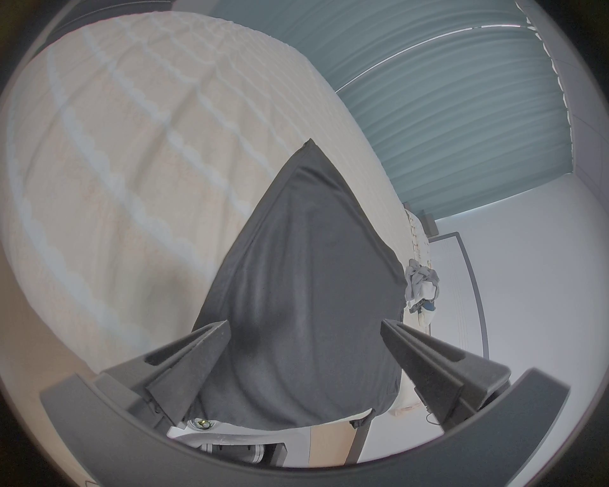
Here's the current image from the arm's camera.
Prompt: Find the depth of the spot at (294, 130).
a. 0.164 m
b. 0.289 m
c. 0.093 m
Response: b. 0.289 m

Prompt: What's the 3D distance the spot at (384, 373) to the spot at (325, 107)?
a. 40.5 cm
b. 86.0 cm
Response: b. 86.0 cm

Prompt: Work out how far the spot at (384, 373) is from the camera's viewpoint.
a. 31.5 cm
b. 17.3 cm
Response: a. 31.5 cm

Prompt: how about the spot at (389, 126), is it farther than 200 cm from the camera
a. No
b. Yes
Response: a. No

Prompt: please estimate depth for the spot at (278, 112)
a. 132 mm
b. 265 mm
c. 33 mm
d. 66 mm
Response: b. 265 mm

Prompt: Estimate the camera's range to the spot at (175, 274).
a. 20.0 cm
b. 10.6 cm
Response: b. 10.6 cm

